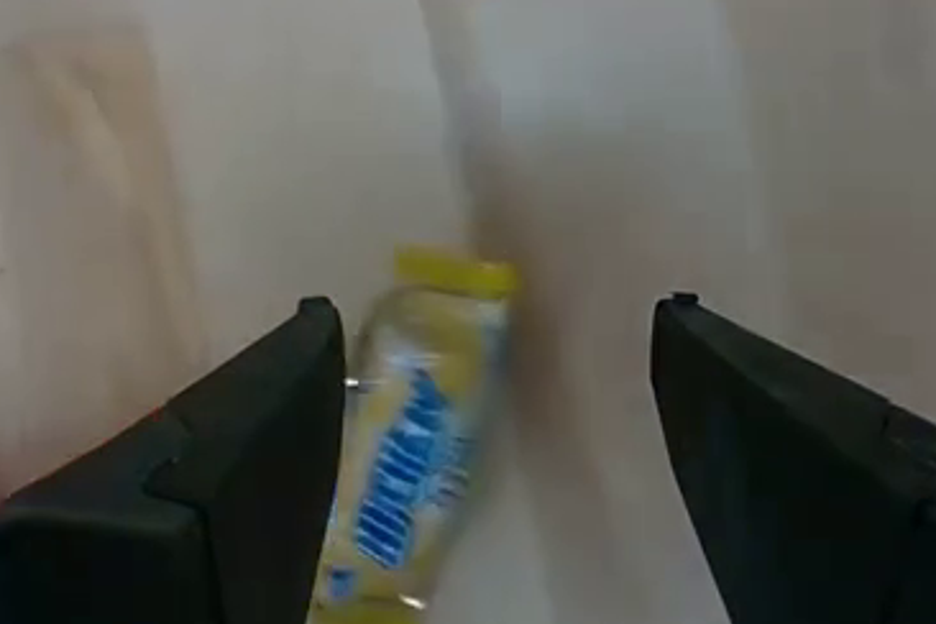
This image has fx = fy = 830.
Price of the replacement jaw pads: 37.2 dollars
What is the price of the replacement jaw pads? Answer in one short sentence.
The replacement jaw pads cost 37.2 dollars.
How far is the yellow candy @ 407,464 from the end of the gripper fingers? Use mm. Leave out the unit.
25
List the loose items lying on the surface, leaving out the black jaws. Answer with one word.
Packet
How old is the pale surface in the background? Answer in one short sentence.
I can't tell how old the surface is from a photo.
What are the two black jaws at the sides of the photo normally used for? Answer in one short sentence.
They are used to grasp and hold objects.
